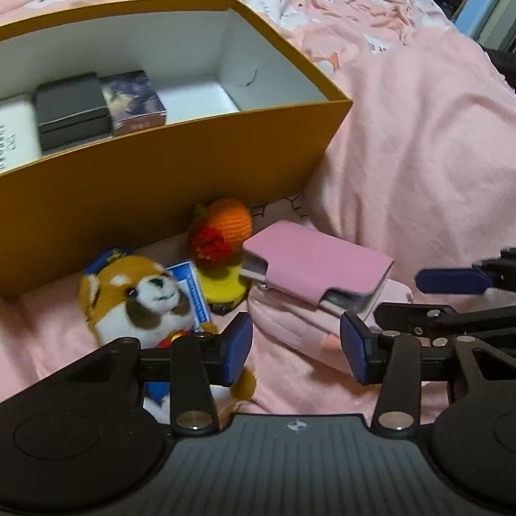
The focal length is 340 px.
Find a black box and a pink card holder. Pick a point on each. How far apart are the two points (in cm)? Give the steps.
Black box: pixel (71, 110), depth ≈ 25.3 cm
Pink card holder: pixel (319, 268), depth ≈ 23.3 cm
Offset across the image ≈ 26.5 cm
Depth offset = 25.3 - 23.3 = 2.0 cm
Straight-line distance = √(offset across the image² + depth offset²) = √(26.5² + 2.0²) = 26.6 cm
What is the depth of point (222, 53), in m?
0.372
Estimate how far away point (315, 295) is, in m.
0.217
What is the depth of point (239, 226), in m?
0.250
